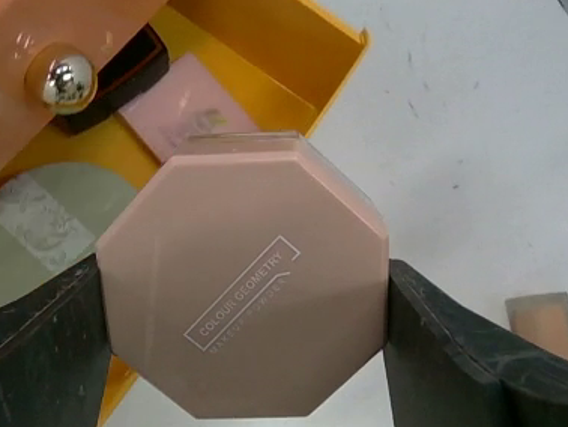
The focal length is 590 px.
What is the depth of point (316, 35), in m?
0.28
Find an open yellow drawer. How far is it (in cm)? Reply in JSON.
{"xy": [296, 48], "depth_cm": 29.9}
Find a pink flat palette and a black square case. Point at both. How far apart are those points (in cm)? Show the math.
Pink flat palette: at (188, 109), depth: about 30.8 cm
Black square case: at (108, 84), depth: about 28.2 cm
Gap across the image: about 3.6 cm
Depth gap = 30.8 - 28.2 = 2.6 cm
Straight-line distance = sqrt(gap across the image^2 + depth gap^2) = sqrt(3.6^2 + 2.6^2) = 4.4 cm
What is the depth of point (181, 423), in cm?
37.1
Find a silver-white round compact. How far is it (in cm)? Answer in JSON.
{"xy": [47, 236], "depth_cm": 24.2}
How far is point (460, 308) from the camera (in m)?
0.11
